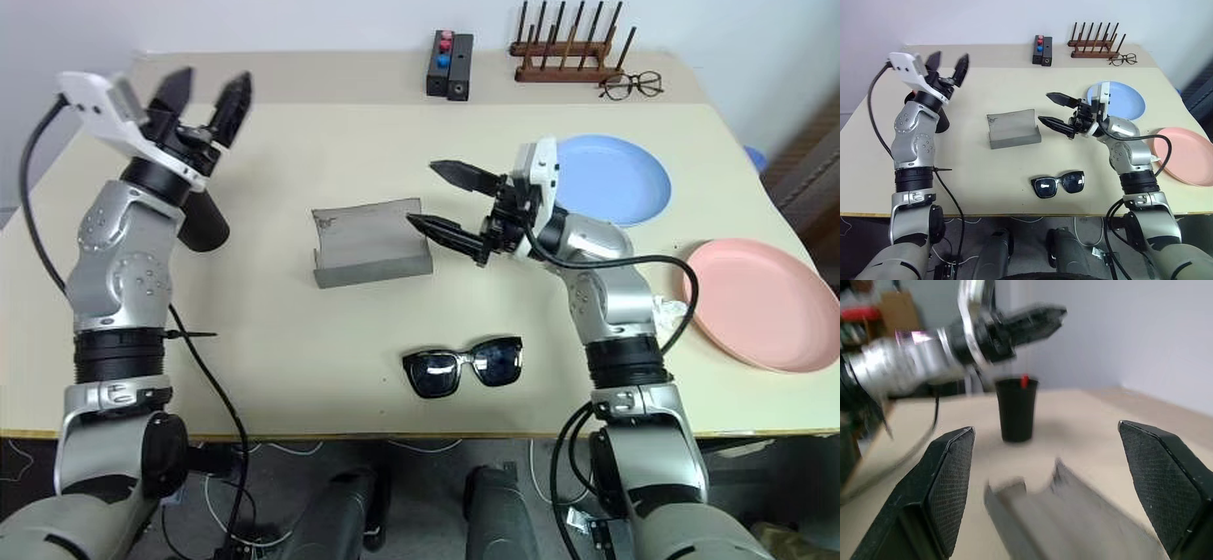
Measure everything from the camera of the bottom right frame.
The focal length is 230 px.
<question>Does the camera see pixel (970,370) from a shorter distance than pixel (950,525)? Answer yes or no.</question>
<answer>No</answer>
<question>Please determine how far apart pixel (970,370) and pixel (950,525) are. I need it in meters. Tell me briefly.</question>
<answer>The distance of pixel (970,370) from pixel (950,525) is about 0.259 m.</answer>
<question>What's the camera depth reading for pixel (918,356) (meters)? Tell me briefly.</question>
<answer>Pixel (918,356) has a depth from the camera of 0.266 m.</answer>
